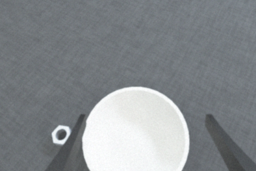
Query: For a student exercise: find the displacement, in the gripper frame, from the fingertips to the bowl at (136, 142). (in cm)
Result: Left by 0.5cm, down by 5.6cm and forward by 5.7cm.
